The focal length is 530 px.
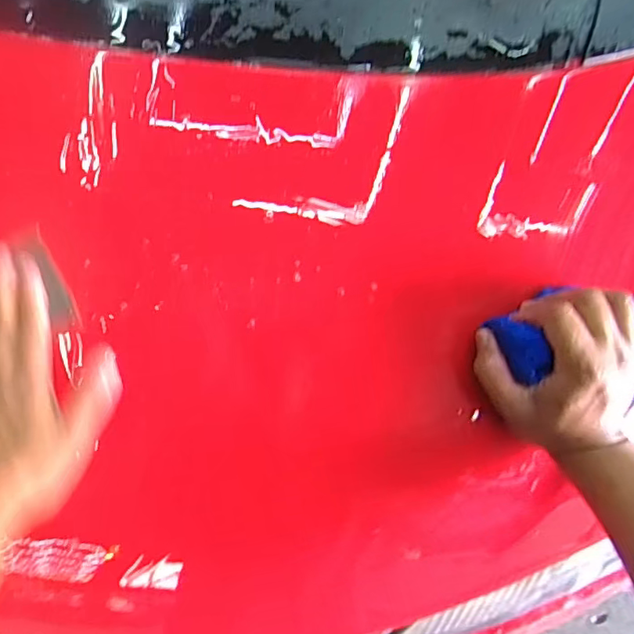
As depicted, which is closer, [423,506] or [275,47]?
[275,47]

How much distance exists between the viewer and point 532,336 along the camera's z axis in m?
0.41

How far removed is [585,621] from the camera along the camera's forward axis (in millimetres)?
1262

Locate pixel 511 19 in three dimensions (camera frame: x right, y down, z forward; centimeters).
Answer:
(16.4, -25.8, 48.3)

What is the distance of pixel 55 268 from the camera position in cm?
39.6

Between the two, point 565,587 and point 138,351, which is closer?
point 138,351

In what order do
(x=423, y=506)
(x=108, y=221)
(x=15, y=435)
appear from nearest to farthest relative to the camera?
1. (x=15, y=435)
2. (x=108, y=221)
3. (x=423, y=506)

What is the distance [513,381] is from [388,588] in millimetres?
331

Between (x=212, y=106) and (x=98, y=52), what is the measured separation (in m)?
0.10

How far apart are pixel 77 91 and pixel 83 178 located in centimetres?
7.3

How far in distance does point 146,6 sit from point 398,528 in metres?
0.56

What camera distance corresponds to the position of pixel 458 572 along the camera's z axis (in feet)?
1.93

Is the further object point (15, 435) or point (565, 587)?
point (565, 587)

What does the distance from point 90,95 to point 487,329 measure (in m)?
0.37

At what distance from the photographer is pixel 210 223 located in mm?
412

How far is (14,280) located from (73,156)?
0.355ft

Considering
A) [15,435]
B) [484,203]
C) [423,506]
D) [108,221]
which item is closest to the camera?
[15,435]

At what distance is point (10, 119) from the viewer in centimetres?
39.6

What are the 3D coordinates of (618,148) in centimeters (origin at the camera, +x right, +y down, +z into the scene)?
(27.7, -15.8, 53.6)

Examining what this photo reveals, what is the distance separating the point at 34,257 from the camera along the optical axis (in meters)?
0.39

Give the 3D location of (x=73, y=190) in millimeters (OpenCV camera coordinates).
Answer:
(-194, -100, 400)

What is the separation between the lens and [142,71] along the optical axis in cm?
41.6

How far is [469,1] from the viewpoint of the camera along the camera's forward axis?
1.588 feet
